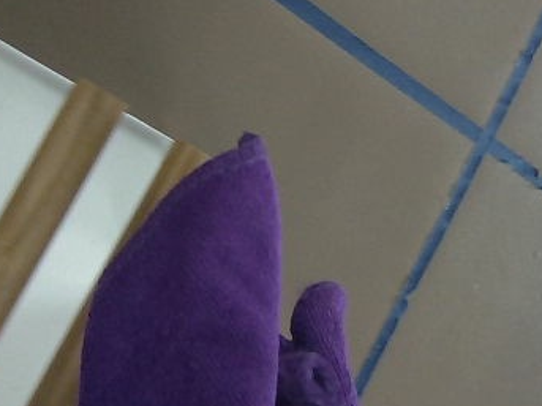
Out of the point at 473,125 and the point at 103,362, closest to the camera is the point at 103,362.
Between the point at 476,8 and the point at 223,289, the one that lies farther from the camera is the point at 476,8.
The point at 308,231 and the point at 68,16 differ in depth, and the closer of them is the point at 68,16.
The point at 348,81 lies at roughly 15.2 in from the camera.
